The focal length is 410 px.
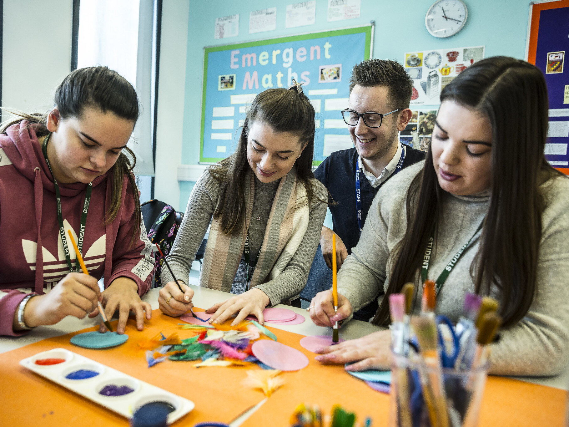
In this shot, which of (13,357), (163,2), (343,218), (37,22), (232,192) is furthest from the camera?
(163,2)

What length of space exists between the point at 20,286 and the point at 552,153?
294 cm

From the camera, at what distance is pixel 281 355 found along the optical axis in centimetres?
87

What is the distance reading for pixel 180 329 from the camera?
1.00 metres

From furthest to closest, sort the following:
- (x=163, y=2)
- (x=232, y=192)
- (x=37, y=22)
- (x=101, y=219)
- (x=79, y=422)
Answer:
(x=163, y=2), (x=37, y=22), (x=232, y=192), (x=101, y=219), (x=79, y=422)

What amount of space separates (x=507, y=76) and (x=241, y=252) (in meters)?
1.09

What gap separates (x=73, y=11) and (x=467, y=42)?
9.11 feet

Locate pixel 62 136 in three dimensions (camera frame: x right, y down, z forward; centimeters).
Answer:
(-62, -21, 111)

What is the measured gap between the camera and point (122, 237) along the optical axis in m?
1.35

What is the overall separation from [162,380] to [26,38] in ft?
9.15

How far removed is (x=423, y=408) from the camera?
0.46 metres

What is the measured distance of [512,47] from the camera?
2.69 meters

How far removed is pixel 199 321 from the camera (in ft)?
3.52

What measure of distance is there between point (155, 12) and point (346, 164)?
109 inches

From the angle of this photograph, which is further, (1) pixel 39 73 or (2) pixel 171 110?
(2) pixel 171 110

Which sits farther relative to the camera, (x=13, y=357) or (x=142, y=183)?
(x=142, y=183)

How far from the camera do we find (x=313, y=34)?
3.31 m

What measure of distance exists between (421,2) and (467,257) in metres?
2.53

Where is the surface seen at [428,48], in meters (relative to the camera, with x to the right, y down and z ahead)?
(1.01, -1.16, 2.89)

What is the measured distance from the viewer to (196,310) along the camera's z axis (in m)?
1.15

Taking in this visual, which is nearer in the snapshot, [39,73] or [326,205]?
[326,205]

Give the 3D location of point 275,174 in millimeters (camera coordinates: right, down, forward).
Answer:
(-36, -151, 1557)

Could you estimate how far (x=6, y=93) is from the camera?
2545mm
